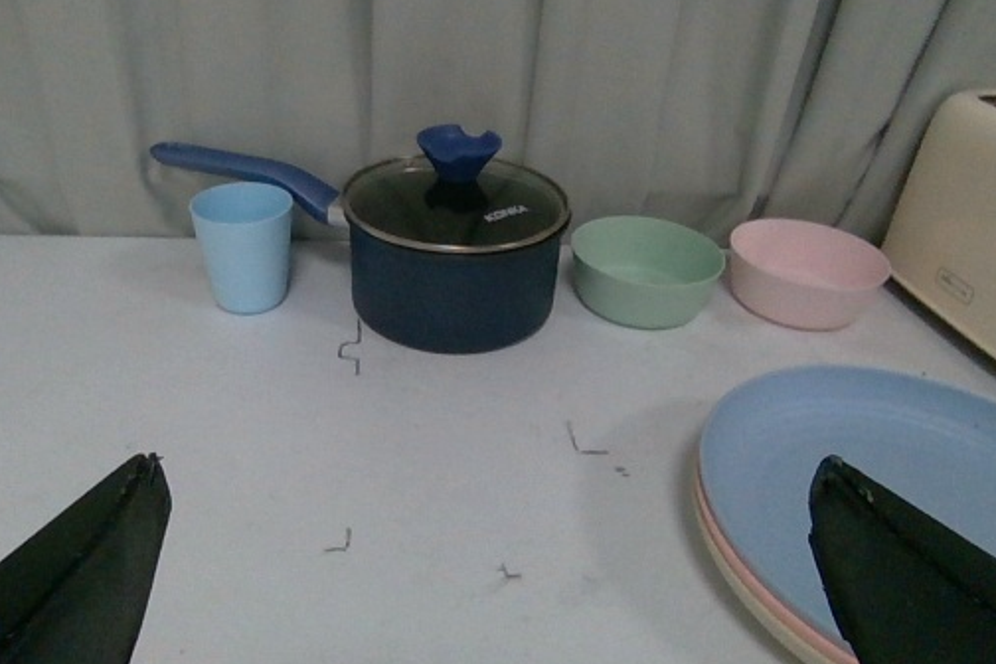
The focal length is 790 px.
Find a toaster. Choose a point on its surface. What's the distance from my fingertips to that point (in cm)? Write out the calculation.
Where the fingertips would meet: pixel (469, 462), depth: about 10.2 cm
Toaster: pixel (961, 230), depth: about 58.6 cm
Ahead = object depth - fingertip depth = 58.6 - 10.2 = 48.4 cm
Right of the fingertips: about 41.2 cm
Down from the fingertips: about -7.1 cm
Distance = sqrt(ahead^2 + right^2 + down^2) = sqrt(48.4^2 + 41.2^2 + (-7.1)^2) = 64.0 cm
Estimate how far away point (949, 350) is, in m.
0.59
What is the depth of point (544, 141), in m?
0.64
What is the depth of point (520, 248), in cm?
53.2
